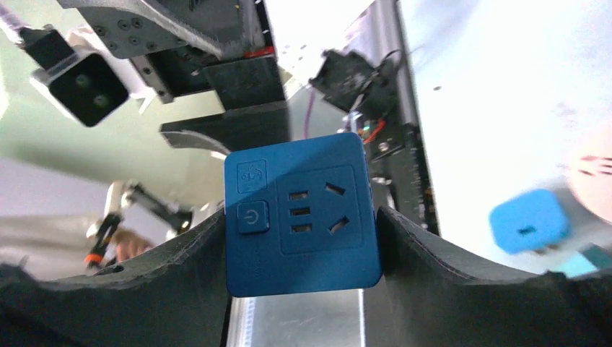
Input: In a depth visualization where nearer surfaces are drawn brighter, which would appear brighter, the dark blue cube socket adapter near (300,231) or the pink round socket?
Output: The dark blue cube socket adapter.
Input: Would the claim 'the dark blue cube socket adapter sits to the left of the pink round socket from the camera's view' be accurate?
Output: Yes.
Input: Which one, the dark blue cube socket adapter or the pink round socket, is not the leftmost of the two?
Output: The pink round socket.
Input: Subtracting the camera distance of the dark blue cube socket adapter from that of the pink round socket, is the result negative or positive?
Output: Positive.
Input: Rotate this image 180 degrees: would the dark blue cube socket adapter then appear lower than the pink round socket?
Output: No.
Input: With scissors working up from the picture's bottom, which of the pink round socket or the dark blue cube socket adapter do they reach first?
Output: The dark blue cube socket adapter.
